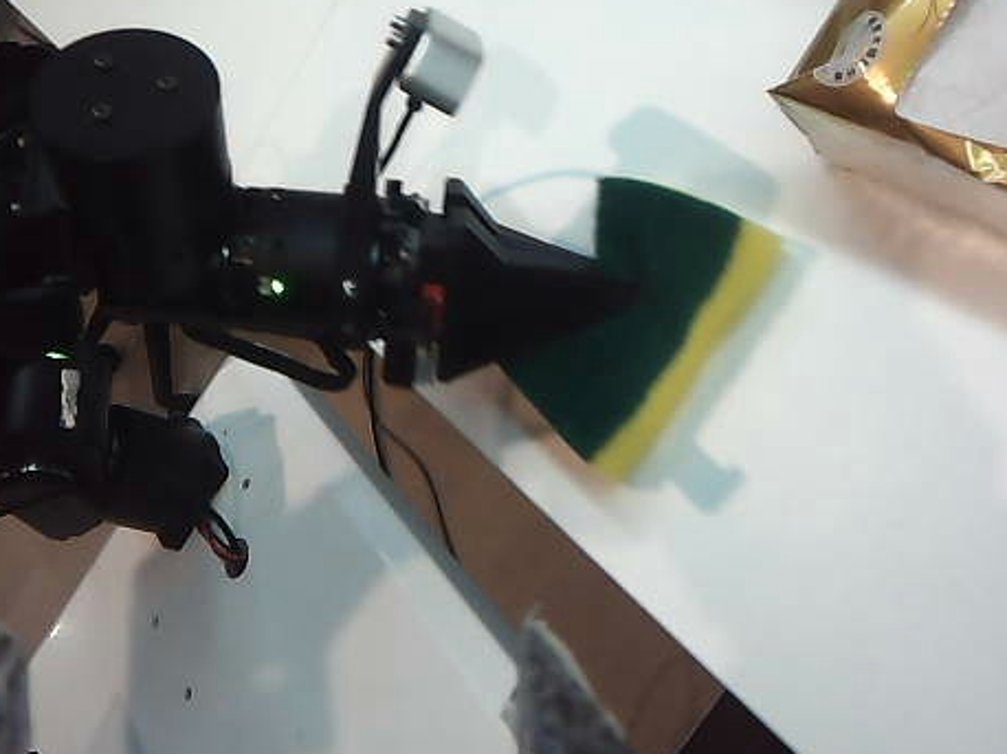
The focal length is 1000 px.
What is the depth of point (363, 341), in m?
0.359
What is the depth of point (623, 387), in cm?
37.6
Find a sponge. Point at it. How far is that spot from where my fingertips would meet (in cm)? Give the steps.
Where the fingertips would meet: at (277, 638), depth ≈ 9.6 cm
Sponge: at (656, 306), depth ≈ 37.5 cm
Forward = object depth - fingertip depth = 37.5 - 9.6 = 27.9 cm
Right of the fingertips ≈ 11.6 cm
Down from the fingertips ≈ -1.6 cm
Distance = sqrt(forward^2 + right^2 + down^2) = sqrt(27.9^2 + 11.6^2 + (-1.6)^2) = 30.3 cm
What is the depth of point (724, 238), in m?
0.366
